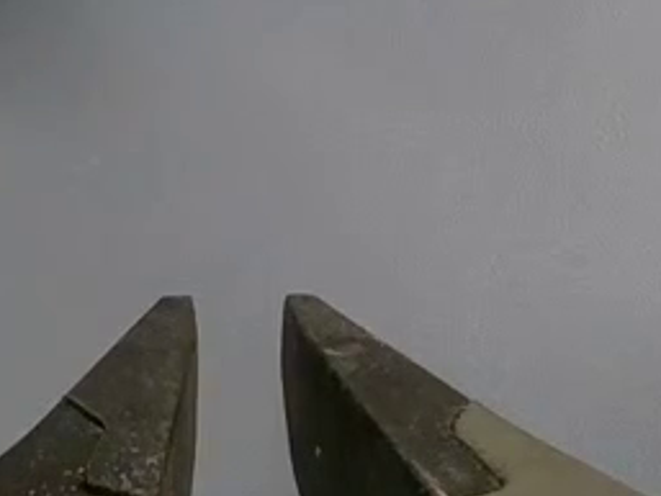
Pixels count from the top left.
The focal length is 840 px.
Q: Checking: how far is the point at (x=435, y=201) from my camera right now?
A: about 6.2 inches
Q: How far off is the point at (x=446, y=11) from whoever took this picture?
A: about 6.7 inches
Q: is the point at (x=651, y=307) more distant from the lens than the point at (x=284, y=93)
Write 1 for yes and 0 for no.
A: 0
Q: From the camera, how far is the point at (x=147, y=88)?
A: about 6.9 inches
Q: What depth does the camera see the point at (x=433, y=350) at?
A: about 5.8 inches
